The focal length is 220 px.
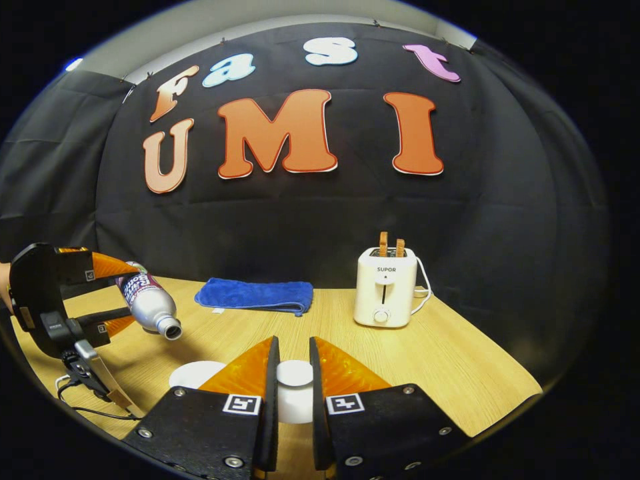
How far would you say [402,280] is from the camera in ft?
1.14

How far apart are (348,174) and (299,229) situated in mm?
215

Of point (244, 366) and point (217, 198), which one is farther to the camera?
point (217, 198)

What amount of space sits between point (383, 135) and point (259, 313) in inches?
23.73

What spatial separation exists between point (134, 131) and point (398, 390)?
3.935 ft

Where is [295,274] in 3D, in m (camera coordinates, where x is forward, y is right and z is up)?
(0.618, -0.073, -0.115)

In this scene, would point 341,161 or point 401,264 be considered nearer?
point 401,264

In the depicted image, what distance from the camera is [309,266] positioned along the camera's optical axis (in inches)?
23.81

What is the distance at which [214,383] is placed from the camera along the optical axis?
0.238 feet

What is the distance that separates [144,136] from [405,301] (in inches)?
43.80

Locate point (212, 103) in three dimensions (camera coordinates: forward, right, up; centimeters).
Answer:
(51.7, -34.6, 54.6)

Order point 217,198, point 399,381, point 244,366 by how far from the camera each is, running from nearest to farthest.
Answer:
point 244,366
point 399,381
point 217,198

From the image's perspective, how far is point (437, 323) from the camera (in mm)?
361

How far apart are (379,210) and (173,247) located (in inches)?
27.60

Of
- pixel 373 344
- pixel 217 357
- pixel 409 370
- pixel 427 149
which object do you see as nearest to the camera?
pixel 409 370

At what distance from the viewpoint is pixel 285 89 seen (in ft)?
1.60

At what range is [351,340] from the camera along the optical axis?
34.3 cm

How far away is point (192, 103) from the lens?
52.2cm

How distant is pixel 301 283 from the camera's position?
610mm

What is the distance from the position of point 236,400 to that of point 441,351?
0.34 metres

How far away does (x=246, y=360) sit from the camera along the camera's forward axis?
10.3 centimetres

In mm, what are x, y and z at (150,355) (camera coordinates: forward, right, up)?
(228, -289, -232)

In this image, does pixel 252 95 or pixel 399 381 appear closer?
pixel 399 381
